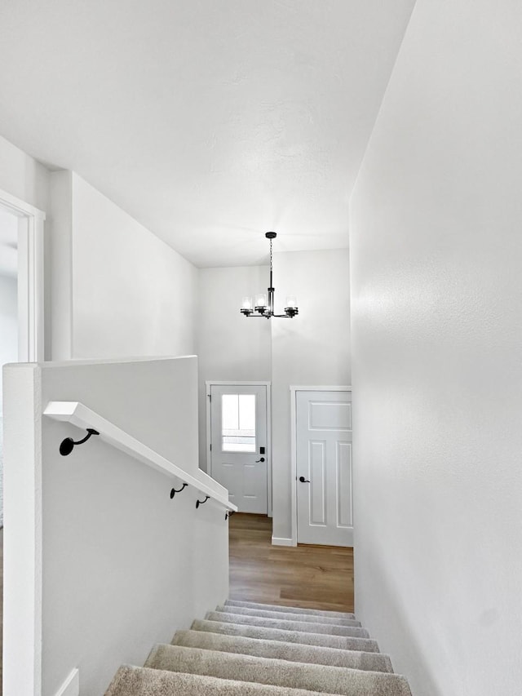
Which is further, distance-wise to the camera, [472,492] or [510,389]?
[472,492]

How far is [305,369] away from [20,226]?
2993mm

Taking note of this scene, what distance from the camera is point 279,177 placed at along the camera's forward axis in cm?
251

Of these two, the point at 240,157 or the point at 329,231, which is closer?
the point at 240,157

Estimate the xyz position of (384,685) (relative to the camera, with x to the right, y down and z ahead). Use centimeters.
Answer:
(43, 117, 133)

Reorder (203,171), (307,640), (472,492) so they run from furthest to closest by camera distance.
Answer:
(203,171), (307,640), (472,492)

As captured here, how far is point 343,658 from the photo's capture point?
1.63m

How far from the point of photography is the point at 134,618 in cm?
147

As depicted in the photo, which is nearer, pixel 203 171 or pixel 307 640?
pixel 307 640

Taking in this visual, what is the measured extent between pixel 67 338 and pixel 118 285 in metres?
0.74

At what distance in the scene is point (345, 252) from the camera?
14.0 feet

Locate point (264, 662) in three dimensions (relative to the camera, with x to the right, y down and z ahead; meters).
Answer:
(0.01, 1.20, 1.47)

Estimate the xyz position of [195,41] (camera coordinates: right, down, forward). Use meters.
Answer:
(-0.24, -1.12, 1.40)

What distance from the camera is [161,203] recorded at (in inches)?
115

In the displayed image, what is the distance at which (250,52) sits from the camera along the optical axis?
146 centimetres

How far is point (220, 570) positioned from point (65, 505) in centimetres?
199

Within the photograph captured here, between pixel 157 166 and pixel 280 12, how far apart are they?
126 cm

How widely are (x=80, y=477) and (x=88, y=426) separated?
0.71ft

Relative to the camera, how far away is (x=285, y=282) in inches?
174

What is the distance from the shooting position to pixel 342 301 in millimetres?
4266

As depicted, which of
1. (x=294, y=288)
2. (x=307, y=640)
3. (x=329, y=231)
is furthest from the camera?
(x=294, y=288)

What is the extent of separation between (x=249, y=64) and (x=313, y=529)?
4.24 metres

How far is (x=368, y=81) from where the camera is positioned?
63.5 inches
